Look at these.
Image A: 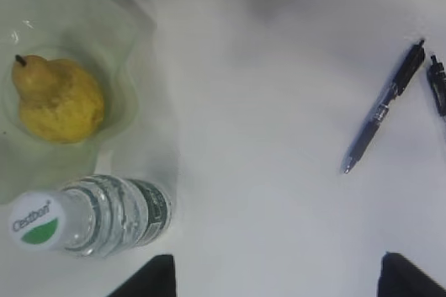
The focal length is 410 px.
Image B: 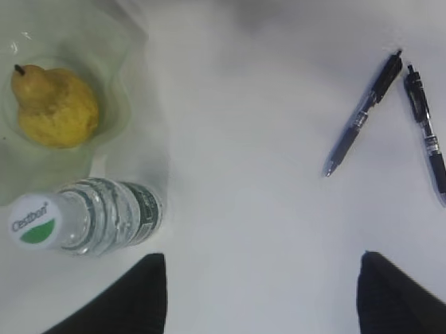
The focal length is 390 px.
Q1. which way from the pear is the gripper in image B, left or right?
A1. right

